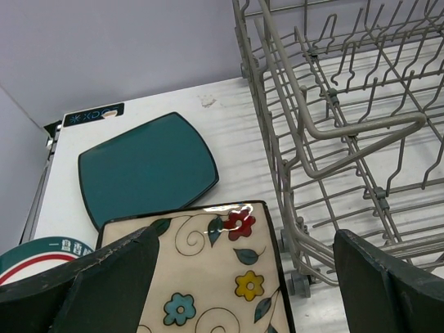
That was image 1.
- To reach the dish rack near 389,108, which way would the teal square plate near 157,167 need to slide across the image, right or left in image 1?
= right
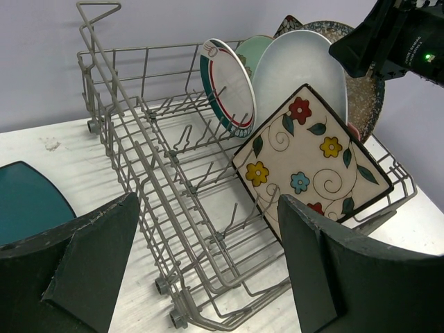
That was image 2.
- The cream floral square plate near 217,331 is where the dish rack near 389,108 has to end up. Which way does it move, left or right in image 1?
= left
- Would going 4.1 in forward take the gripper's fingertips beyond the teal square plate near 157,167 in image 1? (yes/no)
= no
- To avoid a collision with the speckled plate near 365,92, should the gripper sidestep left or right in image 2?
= left
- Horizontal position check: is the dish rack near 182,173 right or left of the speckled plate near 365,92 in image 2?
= left
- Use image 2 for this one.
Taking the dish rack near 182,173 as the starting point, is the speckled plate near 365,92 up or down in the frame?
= up
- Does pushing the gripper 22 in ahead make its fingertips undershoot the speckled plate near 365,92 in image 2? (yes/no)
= no
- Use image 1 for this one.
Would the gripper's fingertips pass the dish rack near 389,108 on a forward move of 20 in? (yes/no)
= yes
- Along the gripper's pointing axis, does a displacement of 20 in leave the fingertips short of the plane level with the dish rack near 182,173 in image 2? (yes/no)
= no
